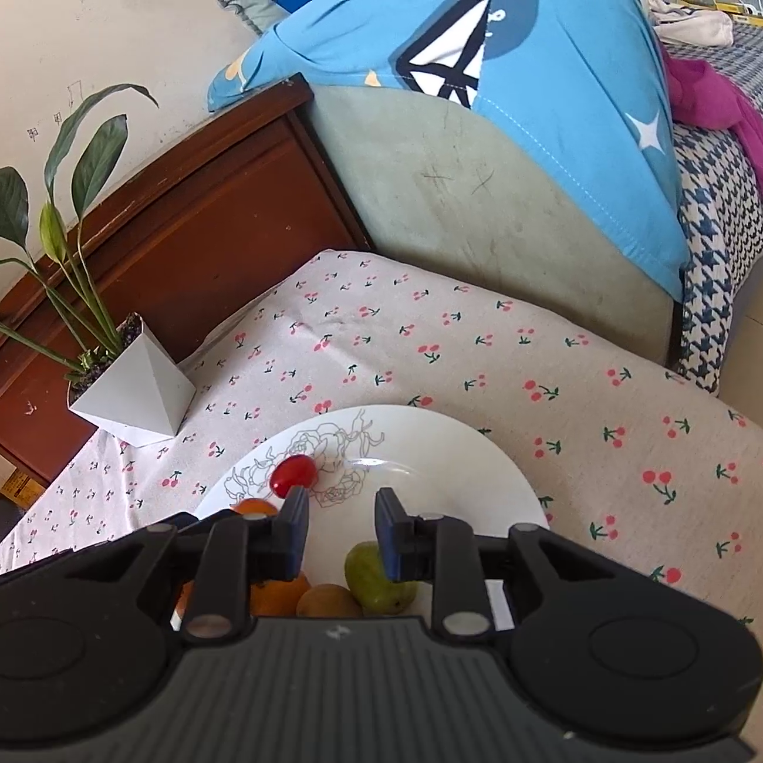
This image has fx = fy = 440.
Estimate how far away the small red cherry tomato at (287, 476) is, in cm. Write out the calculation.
Real size ≈ 2.6 cm
Endpoints: (269, 483), (316, 466)
Size in the image = √((316 − 269)² + (483 − 466)²) = 50 px
Depth = focal length × real size ÷ size in the image = 440 × 2.6 ÷ 50 = 22.9 cm
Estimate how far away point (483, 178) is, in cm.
25.2
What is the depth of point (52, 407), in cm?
37.6
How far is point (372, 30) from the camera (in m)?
0.214
